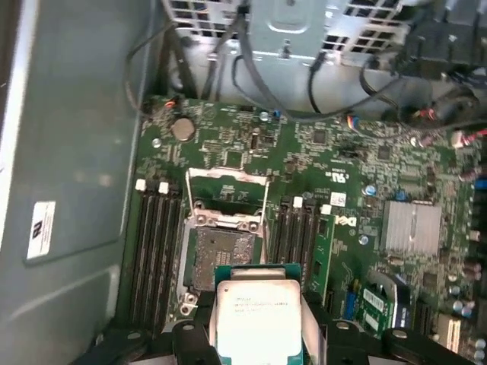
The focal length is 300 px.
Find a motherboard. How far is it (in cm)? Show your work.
Location: (240, 185)
Edge pixels: (129, 212), (471, 242)
Size in the image = √((471 − 129)² + (242 − 212)²) = 343 px
True size ≈ 30.4 cm
Depth = focal length × true size / size in the image = 300 × 30.4 / 343 = 26.6 cm
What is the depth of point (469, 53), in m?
0.20
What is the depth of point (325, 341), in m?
0.10
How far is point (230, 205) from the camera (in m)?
0.27
